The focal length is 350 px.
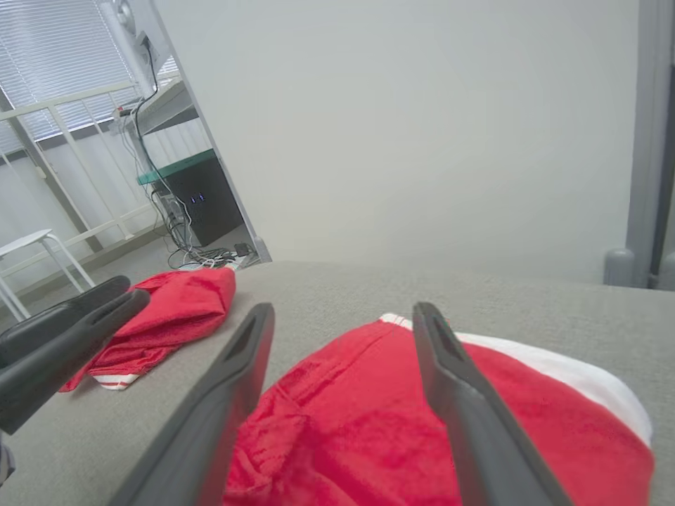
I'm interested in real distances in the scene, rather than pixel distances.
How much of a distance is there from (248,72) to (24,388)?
0.84m

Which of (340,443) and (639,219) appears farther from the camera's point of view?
(639,219)

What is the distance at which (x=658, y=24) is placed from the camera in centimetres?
40.2

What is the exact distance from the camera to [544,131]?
0.52 m

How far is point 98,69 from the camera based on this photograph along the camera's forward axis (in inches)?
80.72

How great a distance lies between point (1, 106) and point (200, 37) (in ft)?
5.21

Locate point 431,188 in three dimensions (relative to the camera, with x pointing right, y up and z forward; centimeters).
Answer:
(18.2, 12.4, 68.6)

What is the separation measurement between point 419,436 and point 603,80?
1.743 feet

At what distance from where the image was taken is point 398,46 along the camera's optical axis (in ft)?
1.98

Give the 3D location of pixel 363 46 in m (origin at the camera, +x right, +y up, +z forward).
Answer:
(0.045, 0.366, 0.641)

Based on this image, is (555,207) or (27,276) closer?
(555,207)

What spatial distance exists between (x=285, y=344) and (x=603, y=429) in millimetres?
250

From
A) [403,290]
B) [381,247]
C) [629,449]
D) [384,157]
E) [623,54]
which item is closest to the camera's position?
[629,449]

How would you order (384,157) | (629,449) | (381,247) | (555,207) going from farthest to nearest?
(381,247) > (384,157) > (555,207) > (629,449)

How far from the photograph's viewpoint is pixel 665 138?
449 mm

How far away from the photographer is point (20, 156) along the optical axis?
1854 mm

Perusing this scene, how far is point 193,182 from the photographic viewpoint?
1.89m

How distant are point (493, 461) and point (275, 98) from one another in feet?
2.88

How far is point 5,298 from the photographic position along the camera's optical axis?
135.1 centimetres

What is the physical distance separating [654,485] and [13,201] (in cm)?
259.8

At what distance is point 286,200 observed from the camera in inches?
38.53

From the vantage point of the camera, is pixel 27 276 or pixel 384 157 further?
pixel 27 276

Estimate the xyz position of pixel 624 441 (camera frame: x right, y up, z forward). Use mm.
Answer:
(119, -78, 134)
